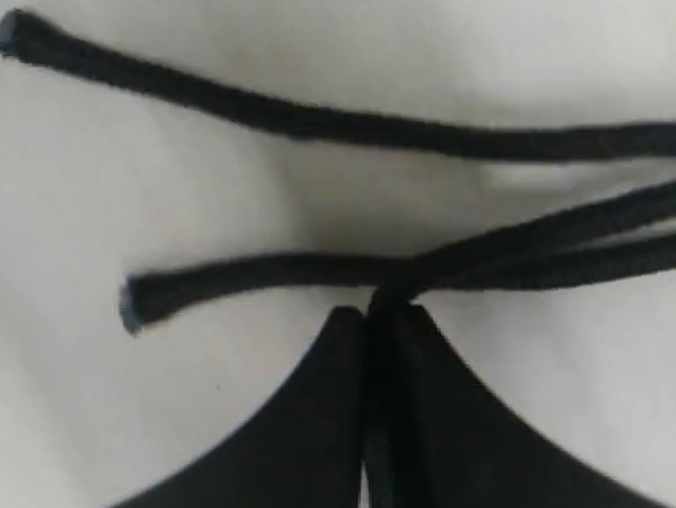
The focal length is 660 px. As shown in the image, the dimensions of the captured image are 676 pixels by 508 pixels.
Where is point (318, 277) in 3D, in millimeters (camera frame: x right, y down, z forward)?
(-4, 5, 141)

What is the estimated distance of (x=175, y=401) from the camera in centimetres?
15.8

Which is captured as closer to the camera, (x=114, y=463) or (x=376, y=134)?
(x=376, y=134)

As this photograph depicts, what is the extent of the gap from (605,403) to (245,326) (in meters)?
0.081

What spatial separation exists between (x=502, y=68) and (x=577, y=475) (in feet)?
0.277

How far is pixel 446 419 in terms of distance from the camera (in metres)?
0.079

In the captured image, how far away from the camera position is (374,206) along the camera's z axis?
13.9 centimetres

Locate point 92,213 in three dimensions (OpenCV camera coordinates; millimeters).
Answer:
(-54, -9, 147)

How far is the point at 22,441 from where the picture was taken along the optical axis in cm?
16.6

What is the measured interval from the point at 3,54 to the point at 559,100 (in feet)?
0.376

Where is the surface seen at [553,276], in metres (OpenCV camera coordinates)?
(0.043, 0.004, 0.130)

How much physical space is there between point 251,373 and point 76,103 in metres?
0.070

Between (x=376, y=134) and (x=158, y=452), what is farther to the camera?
(x=158, y=452)

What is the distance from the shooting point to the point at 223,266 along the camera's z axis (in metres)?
0.146

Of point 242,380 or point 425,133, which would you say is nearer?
point 425,133

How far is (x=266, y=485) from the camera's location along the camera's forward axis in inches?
2.48

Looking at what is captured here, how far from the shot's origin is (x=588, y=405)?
14.8cm

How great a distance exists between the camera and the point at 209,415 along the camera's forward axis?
15.8 cm

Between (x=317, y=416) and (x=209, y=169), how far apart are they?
0.249 feet

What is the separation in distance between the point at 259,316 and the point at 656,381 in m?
0.087

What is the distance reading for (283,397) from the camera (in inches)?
3.32
